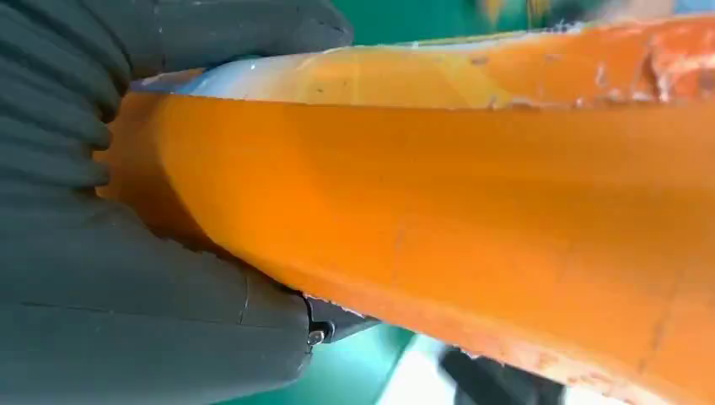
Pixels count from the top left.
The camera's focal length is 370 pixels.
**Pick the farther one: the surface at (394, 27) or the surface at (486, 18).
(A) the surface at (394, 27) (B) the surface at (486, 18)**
(B)

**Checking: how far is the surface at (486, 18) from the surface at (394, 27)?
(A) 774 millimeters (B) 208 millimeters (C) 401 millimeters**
(B)

